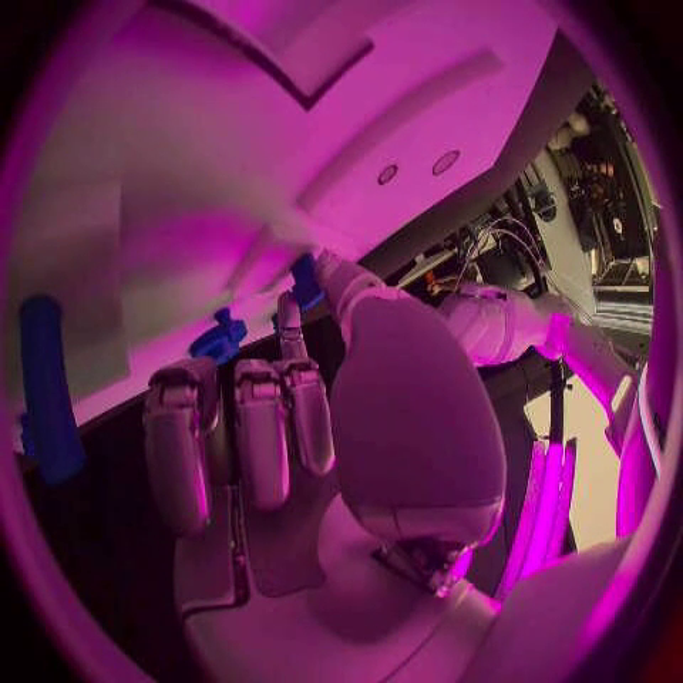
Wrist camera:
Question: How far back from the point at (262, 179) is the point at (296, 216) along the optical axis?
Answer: 1.3 inches

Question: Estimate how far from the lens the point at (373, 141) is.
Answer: 2.6 inches

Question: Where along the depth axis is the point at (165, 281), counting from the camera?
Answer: 2.7 inches

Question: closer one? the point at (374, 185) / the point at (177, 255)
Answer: The point at (177, 255)

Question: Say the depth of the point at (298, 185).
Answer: 2.9 inches

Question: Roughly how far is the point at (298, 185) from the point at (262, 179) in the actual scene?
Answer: 0.7 inches

